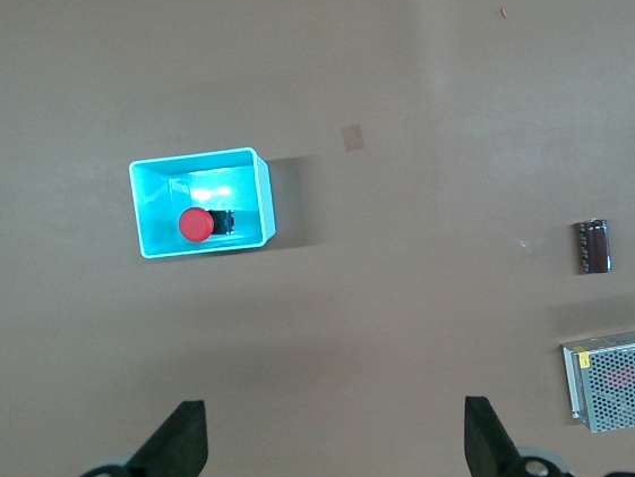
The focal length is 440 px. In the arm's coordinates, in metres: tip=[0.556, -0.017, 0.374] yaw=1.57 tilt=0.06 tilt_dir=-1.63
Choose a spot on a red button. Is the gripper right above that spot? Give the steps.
Red button: pixel (195, 221)
Where the gripper would land: (378, 267)
Offset right in the picture: about -0.190 m
Offset up in the picture: about 0.063 m
Picture right, in the arm's axes = (cos(yaw), sin(yaw)) = (cos(1.57), sin(1.57)) = (0.001, 1.000)
Picture up, in the arm's axes = (-sin(yaw), cos(yaw)) = (-1.000, 0.001)
Move = offset right * picture right + offset up * picture up = -0.190 * (0.001, 1.000) + 0.063 * (-1.000, 0.001) = (-0.063, -0.190) m
Goal = tip + move = (0.556, -0.017) + (-0.063, -0.190) = (0.493, -0.207) m
Distance to move = sqrt((-0.063)^2 + (-0.190)^2) = 0.200 m
Lined up (within 0.02 m)? 0.200 >= 0.02, so no
